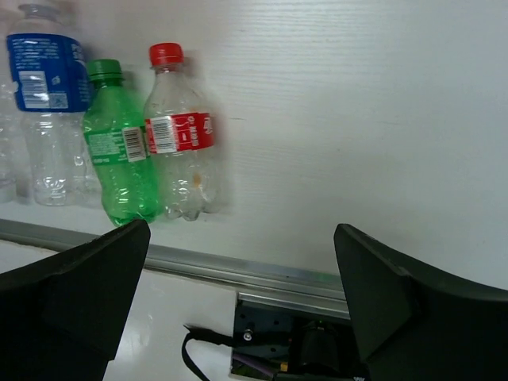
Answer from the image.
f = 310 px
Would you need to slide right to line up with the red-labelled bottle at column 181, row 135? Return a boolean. false
